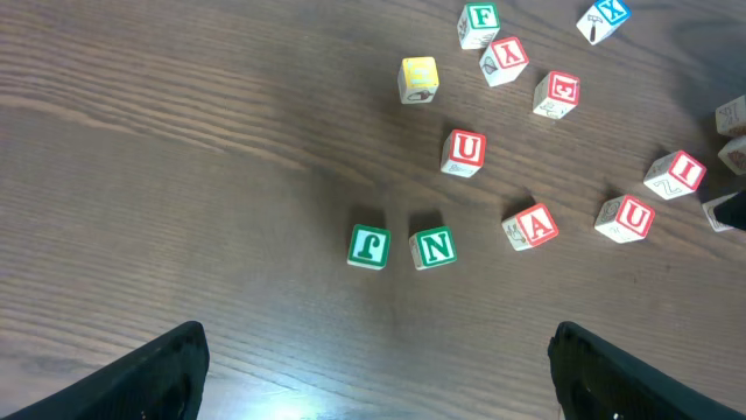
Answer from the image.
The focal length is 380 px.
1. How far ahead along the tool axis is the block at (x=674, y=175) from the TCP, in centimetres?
25.2 cm or so.
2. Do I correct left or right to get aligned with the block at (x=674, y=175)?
Right, no doubt.
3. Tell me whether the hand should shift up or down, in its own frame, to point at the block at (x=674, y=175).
To aim directly at the block at (x=674, y=175), the end effector must shift, in its own frame, down.
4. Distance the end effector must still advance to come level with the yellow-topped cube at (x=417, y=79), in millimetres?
That'd be 288 mm.
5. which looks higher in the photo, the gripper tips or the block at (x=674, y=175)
The block at (x=674, y=175) is higher in the photo.
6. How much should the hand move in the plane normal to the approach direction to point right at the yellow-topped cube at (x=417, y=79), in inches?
You'd move 1.5 in to the right and 1.1 in up.
